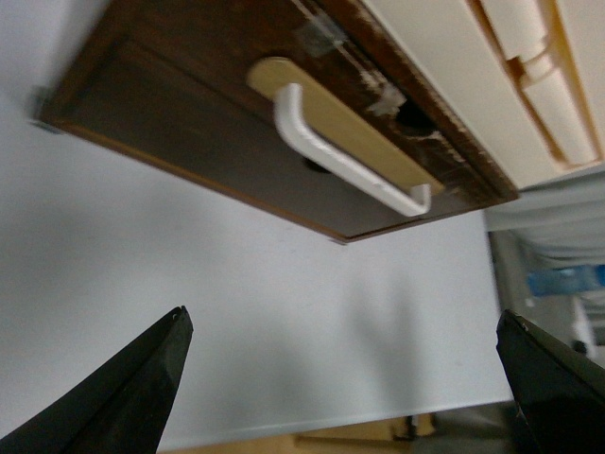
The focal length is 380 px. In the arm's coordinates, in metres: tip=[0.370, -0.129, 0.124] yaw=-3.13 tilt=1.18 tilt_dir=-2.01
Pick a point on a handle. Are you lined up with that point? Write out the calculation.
Handle: pixel (295, 131)
Spot straight below the gripper: (56, 366)
Error right in the picture: about 0.034 m
Error up in the picture: about 0.114 m
Picture right, in the arm's axes = (cos(yaw), sin(yaw)) = (cos(-3.13), sin(-3.13)) = (-1.000, -0.012)
Picture up, in the arm's axes = (-sin(yaw), cos(yaw)) = (0.012, -1.000)
Move = error right * picture right + error up * picture up = 0.034 * (-1.000, -0.012) + 0.114 * (0.012, -1.000) = (-0.033, -0.114) m
New position = tip + move = (0.370, -0.129) + (-0.033, -0.114) = (0.337, -0.243) m
Distance to move = sqrt((-0.033)^2 + (-0.114)^2) = 0.119 m
Lined up (within 0.02 m)? 0.119 >= 0.02, so no
